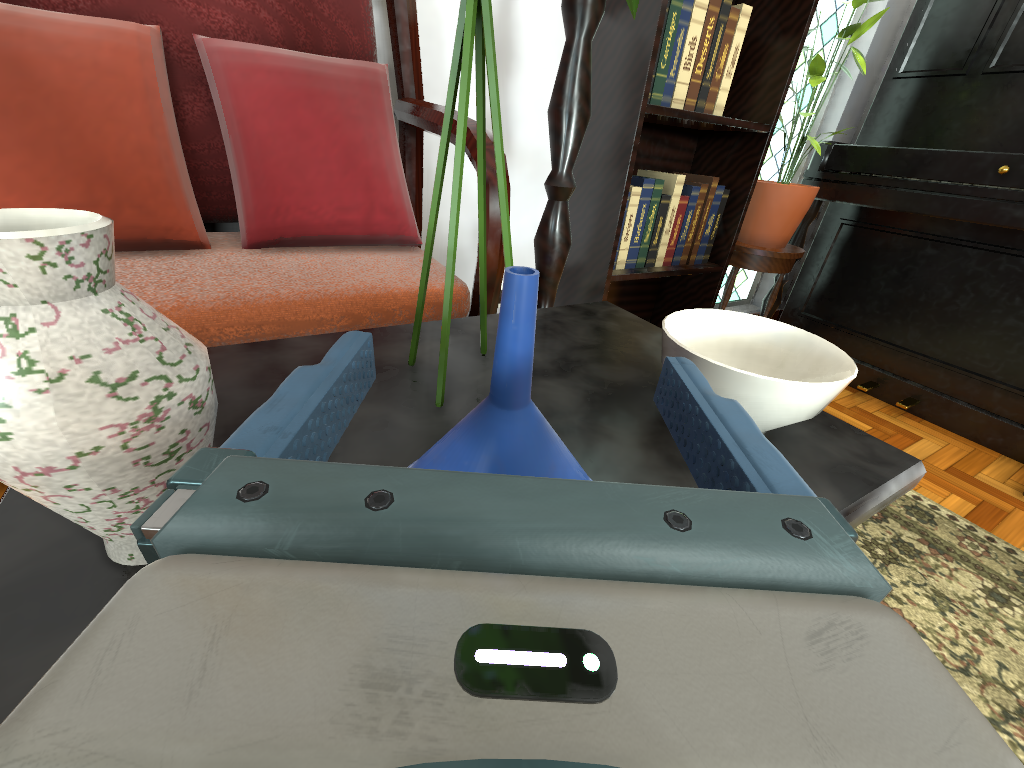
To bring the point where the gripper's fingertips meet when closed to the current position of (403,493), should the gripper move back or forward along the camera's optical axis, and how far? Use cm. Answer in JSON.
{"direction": "back", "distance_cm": 9.2}

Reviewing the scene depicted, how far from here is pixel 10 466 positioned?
12.6cm

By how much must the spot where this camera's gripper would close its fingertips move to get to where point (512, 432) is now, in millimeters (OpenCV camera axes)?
(-2, 26, 0)

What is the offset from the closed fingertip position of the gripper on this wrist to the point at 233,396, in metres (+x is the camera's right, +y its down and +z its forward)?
(-0.189, 0.015, 0.117)

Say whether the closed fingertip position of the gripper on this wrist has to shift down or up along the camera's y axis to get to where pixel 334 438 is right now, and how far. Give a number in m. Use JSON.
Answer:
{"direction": "down", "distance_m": 0.023}

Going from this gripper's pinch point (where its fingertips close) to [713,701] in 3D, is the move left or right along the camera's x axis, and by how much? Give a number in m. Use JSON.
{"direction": "right", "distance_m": 0.020}

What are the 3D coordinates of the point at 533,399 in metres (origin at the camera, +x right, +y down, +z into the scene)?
(0.016, 0.011, 0.310)

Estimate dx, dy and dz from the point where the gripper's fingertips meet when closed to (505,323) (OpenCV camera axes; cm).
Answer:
(-0.5, -1.5, -1.4)

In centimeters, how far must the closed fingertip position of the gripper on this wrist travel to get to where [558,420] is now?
13.2

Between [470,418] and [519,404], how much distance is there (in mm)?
23

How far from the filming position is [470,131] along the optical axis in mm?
606

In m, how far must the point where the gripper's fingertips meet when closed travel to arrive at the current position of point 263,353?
0.265

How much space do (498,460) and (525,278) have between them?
0.069 metres

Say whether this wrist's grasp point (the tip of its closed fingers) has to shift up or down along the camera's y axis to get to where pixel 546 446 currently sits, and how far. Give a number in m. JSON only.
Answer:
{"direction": "down", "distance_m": 0.032}

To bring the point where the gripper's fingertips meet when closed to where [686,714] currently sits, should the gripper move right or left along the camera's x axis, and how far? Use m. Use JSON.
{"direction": "right", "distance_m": 0.017}

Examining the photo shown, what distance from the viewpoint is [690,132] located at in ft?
4.222

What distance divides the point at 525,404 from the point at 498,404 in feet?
0.035

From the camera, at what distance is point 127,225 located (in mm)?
584

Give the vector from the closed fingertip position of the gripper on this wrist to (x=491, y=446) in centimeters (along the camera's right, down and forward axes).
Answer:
(-1.0, 3.1, 0.0)

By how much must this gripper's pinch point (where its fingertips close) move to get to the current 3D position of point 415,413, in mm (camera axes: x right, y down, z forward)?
(-67, 27, 118)
